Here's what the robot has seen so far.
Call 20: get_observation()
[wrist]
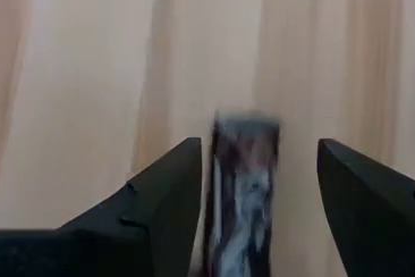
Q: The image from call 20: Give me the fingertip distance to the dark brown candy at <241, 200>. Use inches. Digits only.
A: 1.5
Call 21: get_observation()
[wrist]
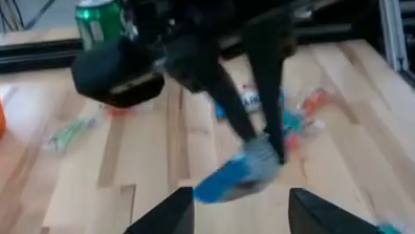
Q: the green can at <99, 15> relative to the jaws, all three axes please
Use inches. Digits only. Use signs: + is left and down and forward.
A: 6.0, -2.4, 14.2
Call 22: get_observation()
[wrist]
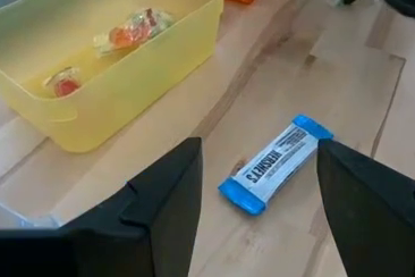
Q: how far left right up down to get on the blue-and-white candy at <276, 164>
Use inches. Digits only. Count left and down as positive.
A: -0.9, 3.2
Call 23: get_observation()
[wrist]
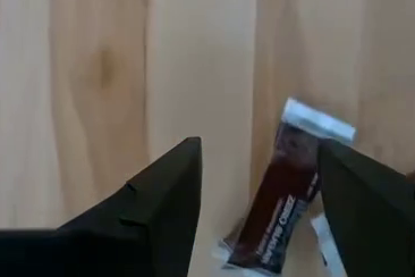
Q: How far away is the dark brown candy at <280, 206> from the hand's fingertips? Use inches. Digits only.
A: 2.0
